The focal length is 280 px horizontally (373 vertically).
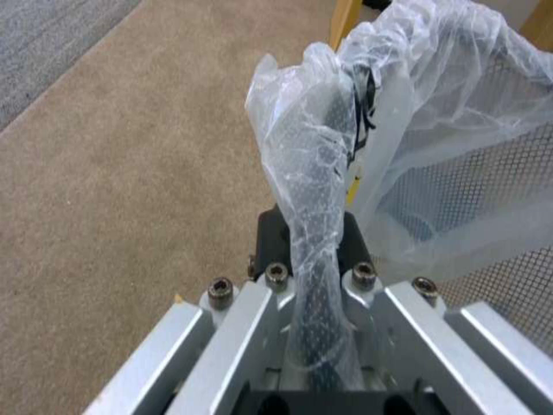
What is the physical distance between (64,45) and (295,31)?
624 mm

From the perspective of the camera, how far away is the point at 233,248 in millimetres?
456

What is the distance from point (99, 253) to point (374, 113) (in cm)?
41.0

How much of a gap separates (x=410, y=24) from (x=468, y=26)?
1.37 inches

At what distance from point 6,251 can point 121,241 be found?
0.13 m

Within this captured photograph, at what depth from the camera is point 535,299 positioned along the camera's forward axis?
19.2 cm

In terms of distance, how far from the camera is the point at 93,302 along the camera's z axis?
1.179ft

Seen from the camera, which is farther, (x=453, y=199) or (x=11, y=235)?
(x=11, y=235)

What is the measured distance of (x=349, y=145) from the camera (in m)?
0.11

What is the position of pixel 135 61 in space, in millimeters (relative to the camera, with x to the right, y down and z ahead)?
(-321, -248, 619)

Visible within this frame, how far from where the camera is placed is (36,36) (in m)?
0.58

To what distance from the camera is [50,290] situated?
0.35m

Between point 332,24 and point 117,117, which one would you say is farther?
point 332,24

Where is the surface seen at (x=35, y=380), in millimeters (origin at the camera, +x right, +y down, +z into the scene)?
(-271, 142, 306)

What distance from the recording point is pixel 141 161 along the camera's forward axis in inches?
19.33

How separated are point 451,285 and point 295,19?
2.991ft

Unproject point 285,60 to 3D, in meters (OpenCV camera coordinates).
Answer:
(0.019, -0.318, 0.797)

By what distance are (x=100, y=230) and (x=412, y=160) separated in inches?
16.58

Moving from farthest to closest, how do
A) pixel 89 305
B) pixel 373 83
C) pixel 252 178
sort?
pixel 252 178 > pixel 89 305 > pixel 373 83

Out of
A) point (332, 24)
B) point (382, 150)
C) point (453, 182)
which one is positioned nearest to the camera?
point (382, 150)

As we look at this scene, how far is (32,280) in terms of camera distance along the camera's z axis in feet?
1.16

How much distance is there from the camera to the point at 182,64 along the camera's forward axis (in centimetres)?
66.0

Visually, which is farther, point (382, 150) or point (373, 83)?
point (382, 150)
